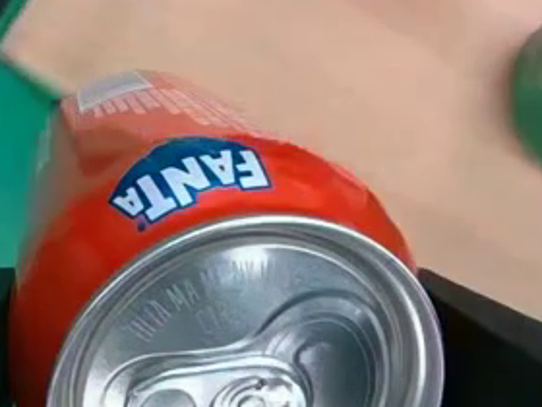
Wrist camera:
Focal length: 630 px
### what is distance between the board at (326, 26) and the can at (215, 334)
Measured point to point, the board at (326, 26) and the can at (215, 334) are 19 cm apart.

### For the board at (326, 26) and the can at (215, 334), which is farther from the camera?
Ranking the board at (326, 26) and the can at (215, 334) by depth, the farther comes out as the board.

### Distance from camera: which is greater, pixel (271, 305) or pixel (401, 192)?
Seen from the camera, of pixel (271, 305) and pixel (401, 192) the further one is pixel (401, 192).

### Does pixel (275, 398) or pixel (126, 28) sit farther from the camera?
In terms of distance to the camera, between pixel (275, 398) and pixel (126, 28) the larger belongs to pixel (126, 28).

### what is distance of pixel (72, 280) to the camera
In this image, the depth of pixel (72, 280) is roughly 8 cm.

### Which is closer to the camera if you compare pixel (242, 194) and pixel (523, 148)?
Of pixel (242, 194) and pixel (523, 148), the lower depth value goes to pixel (242, 194).

